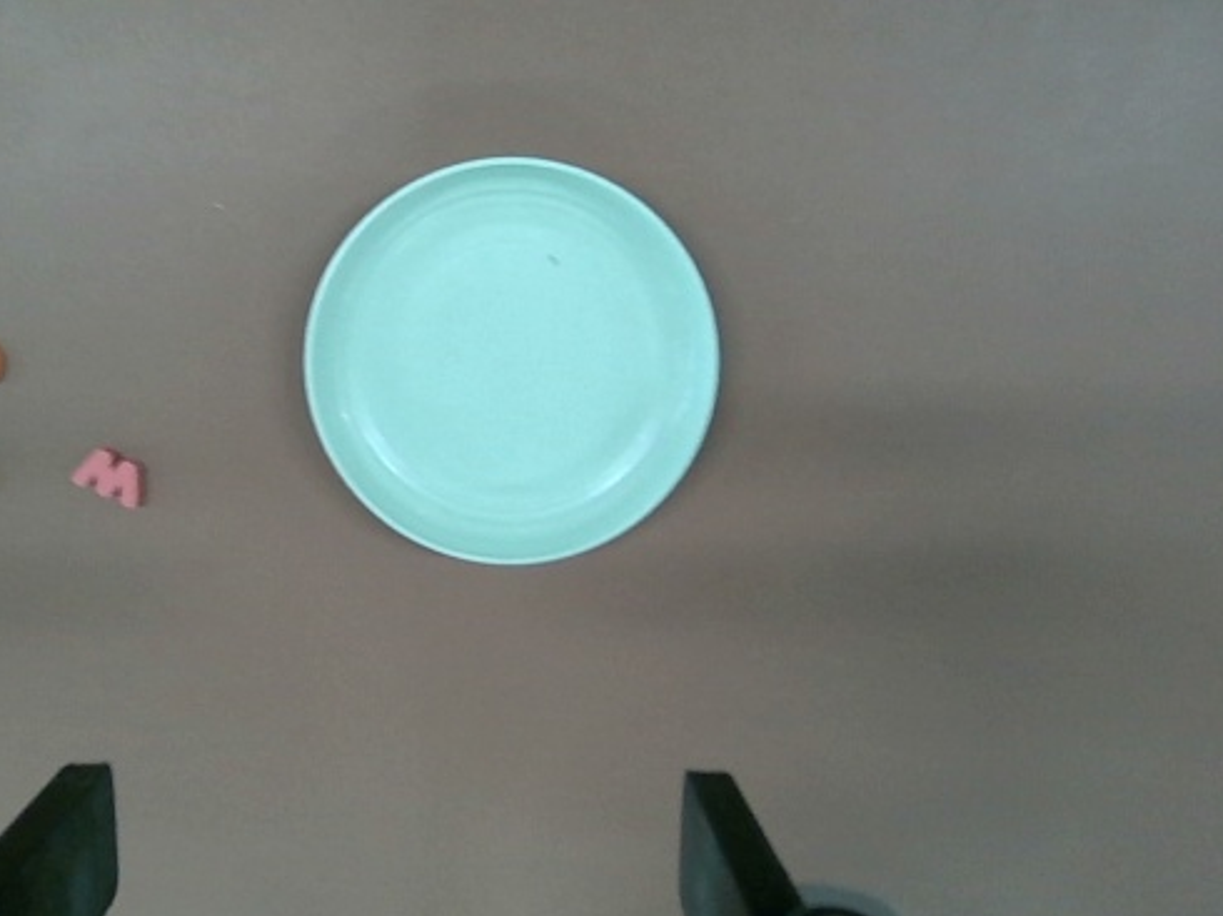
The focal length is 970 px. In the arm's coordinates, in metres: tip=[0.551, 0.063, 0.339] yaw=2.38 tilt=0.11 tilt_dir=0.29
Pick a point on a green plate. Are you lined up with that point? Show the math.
Green plate: at (512, 358)
Going straight down, the gripper lands at: (477, 421)
Error right in the image ≈ 0.018 m
Error up in the image ≈ 0.033 m
Image right, in the arm's axes = (cos(yaw), sin(yaw)) = (cos(2.38), sin(2.38)) = (-0.724, 0.690)
Image up, in the arm's axes = (-sin(yaw), cos(yaw)) = (-0.690, -0.724)
Move = error right × image right + error up × image up = 0.018 × (-0.724, 0.690) + 0.033 × (-0.690, -0.724) = (-0.036, -0.011) m
New position = tip + move = (0.551, 0.063) + (-0.036, -0.011) = (0.515, 0.052) m
Length of the move = √((-0.036)² + (-0.011)²) = 0.038 m
Lined up (within 0.02 m)? 0.038 ≥ 0.02, so no
